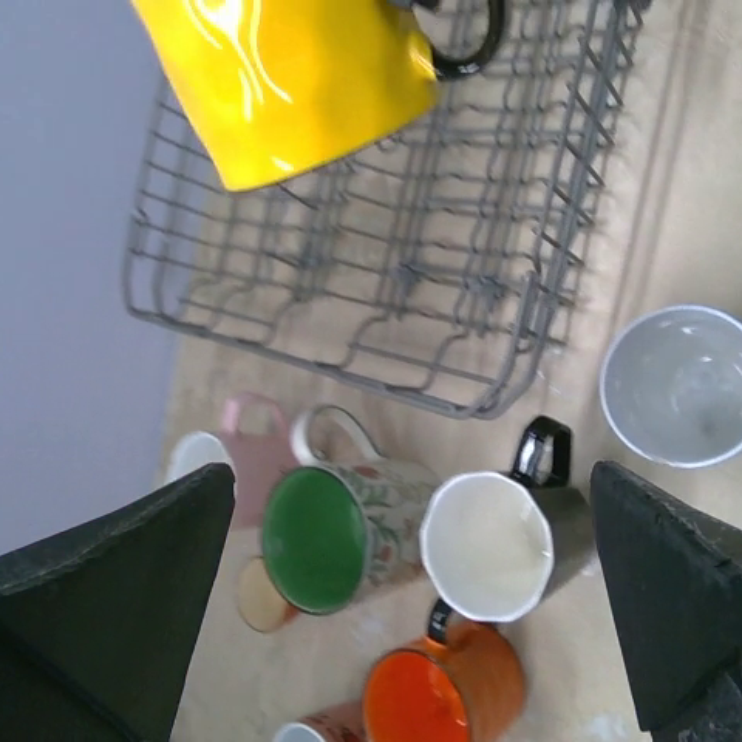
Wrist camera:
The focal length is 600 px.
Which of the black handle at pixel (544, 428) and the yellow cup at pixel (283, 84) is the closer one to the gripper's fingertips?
yellow cup
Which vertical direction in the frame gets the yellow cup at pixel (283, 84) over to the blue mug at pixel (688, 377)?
down
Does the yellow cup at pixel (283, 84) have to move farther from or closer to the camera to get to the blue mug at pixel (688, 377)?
farther
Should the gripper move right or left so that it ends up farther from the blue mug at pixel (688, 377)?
left
